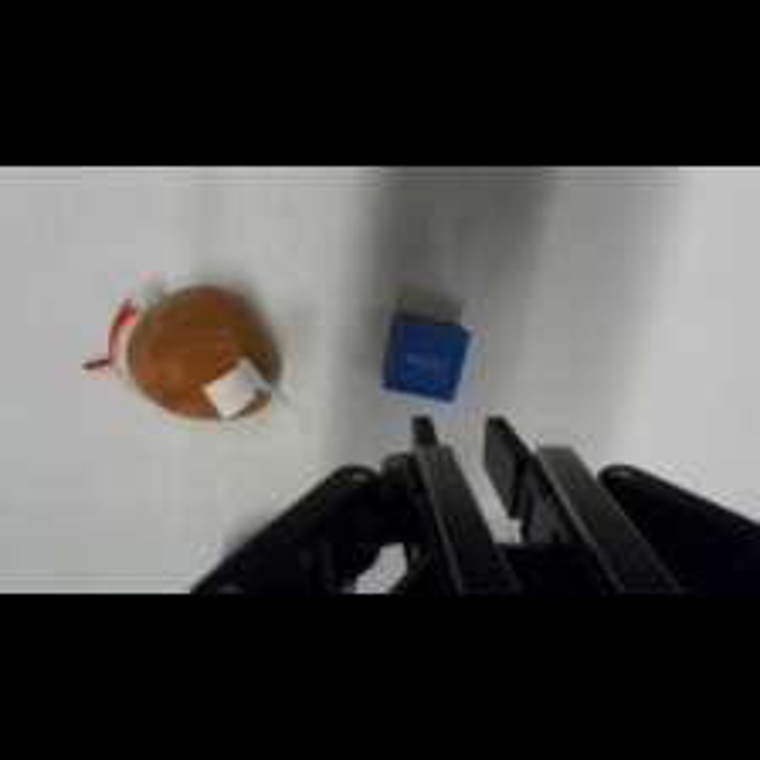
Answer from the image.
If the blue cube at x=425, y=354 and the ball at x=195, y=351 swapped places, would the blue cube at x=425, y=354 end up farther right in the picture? no
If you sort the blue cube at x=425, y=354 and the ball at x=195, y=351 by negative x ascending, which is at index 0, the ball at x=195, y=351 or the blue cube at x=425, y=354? the blue cube
